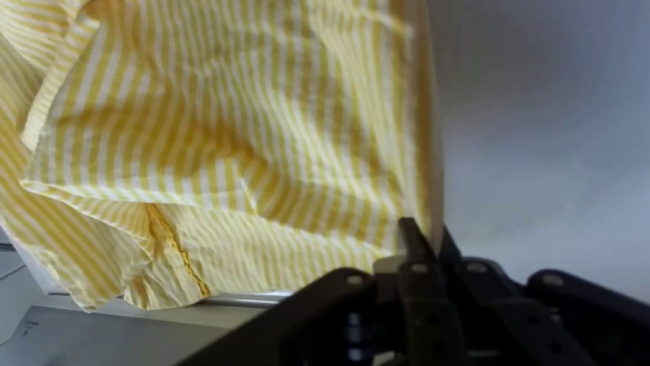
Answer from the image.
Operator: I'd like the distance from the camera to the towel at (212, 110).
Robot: 244mm
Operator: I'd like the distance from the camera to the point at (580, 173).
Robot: 167mm
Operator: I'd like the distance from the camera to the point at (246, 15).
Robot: 215mm
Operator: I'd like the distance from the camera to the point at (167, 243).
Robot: 323mm
